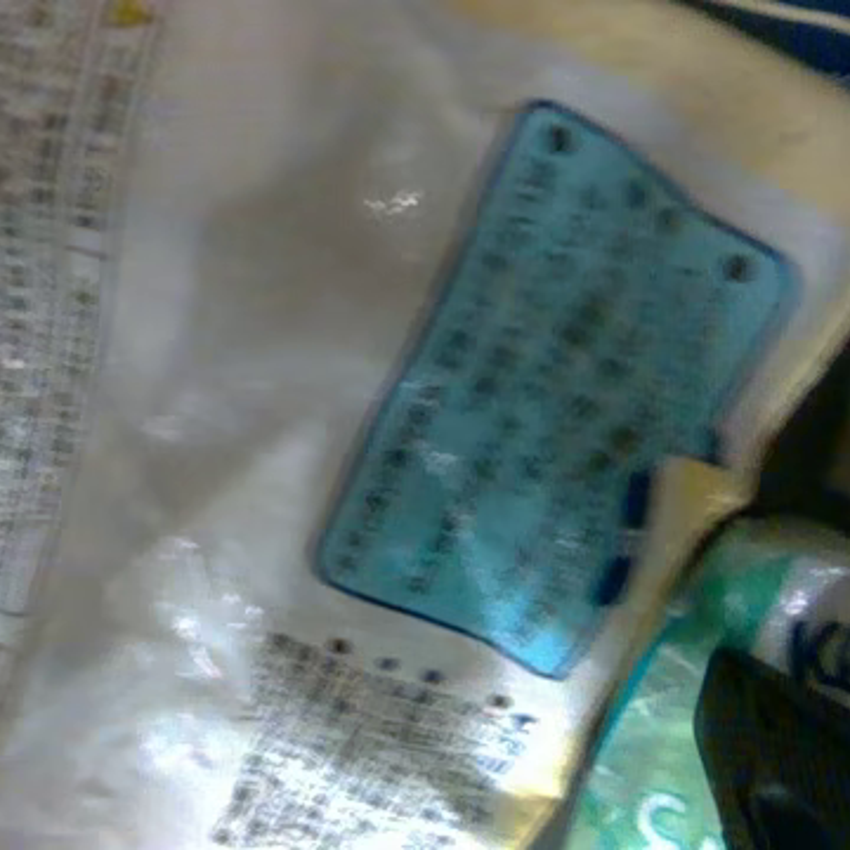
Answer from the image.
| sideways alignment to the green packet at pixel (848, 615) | 6.1 centimeters right |
